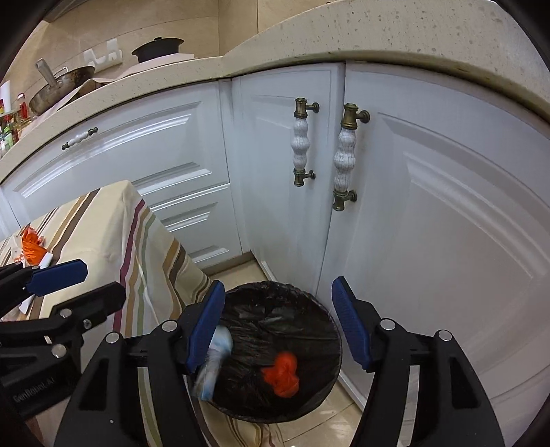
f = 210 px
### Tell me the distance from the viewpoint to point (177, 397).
1.6 in

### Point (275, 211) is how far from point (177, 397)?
17.1 in

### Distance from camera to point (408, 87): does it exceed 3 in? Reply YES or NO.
YES

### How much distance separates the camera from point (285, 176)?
14.3 in

